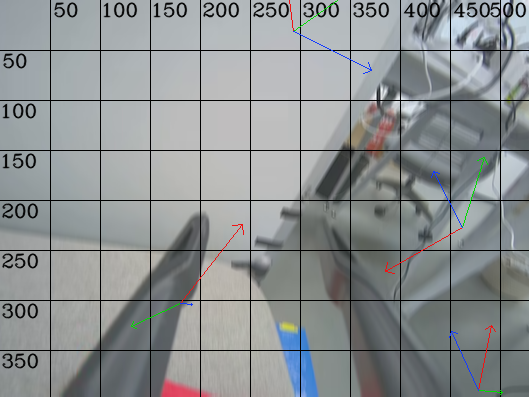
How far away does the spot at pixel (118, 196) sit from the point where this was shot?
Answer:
48.7cm
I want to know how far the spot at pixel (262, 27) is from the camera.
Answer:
38.1cm
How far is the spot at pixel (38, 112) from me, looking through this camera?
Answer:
38.5cm
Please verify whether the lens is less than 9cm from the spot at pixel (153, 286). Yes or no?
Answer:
yes
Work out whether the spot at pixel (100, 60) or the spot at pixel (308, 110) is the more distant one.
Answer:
the spot at pixel (308, 110)
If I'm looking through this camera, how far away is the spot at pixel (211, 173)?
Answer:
49.8cm
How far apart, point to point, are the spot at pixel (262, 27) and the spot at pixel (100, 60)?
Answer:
23.4cm
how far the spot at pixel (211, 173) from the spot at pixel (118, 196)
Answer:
17.6cm
